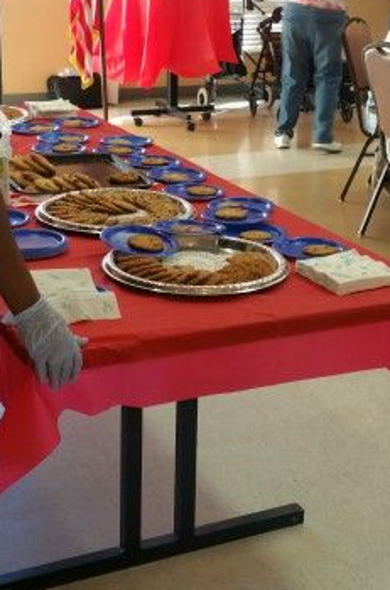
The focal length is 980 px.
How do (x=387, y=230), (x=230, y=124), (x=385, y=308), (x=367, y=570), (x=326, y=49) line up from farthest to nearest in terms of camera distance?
(x=230, y=124)
(x=326, y=49)
(x=387, y=230)
(x=367, y=570)
(x=385, y=308)

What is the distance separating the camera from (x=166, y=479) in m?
2.50

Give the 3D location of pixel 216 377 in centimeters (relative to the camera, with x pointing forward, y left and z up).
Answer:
(167, -4, -14)

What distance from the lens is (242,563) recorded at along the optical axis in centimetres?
220

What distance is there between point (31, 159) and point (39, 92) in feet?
16.6

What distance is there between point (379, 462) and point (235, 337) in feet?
3.63

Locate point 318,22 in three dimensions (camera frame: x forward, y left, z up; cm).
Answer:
(564, -72, 160)

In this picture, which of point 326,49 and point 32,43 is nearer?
point 326,49

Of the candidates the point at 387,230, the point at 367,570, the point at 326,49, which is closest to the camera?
the point at 367,570

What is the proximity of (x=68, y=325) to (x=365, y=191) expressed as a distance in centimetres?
371

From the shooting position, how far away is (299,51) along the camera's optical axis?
582 cm

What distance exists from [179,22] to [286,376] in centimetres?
503

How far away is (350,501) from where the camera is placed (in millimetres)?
2427

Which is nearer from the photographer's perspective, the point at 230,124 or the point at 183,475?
the point at 183,475

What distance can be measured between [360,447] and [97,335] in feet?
4.22

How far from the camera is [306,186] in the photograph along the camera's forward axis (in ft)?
16.9

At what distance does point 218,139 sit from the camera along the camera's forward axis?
6.28 meters

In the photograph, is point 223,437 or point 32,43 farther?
point 32,43

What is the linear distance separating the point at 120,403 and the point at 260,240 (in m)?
0.53

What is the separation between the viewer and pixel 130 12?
6.45 m

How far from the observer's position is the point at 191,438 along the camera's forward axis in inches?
84.8

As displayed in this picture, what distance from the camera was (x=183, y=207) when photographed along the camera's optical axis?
7.24 feet

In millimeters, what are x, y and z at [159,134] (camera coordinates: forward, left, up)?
(6436, 236, 1059)
